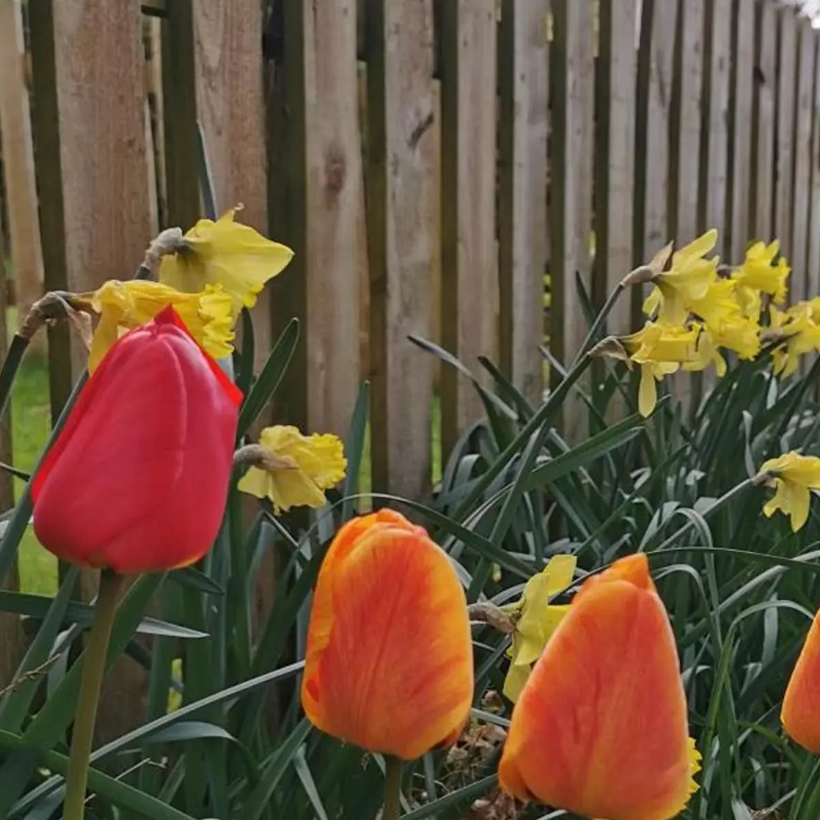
(1) the tulip bud @ (604,709) how wide
Solution: 4.3 cm
(2) Which of the tulip bud @ (604,709) and the yellow daffodil @ (152,303) is at the front, depth-wise?
Solution: the tulip bud
(3) How long is the tulip bud @ (604,709) physically?
Solution: 6.8 cm
